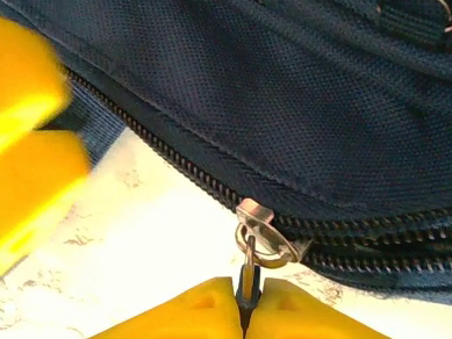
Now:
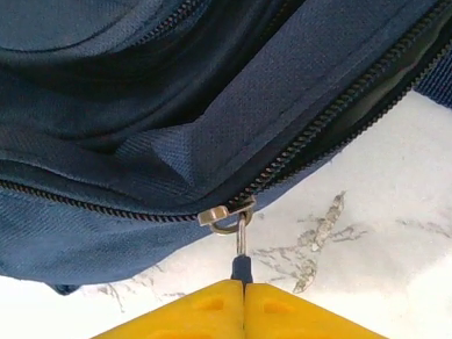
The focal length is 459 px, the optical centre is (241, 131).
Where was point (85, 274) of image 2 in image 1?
out of view
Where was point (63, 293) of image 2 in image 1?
out of view
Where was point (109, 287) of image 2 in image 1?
out of view
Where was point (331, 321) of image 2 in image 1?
on the gripper
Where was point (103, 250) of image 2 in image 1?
hidden
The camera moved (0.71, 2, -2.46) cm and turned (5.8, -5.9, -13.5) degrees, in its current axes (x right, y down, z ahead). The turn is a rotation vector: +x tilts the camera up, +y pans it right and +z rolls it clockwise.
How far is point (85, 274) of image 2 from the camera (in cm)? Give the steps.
In image 1: out of view, so can't triangulate
Depth ≈ 15.3 cm
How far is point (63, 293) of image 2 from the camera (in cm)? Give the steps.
In image 1: out of view, so can't triangulate
Depth ≈ 17.5 cm
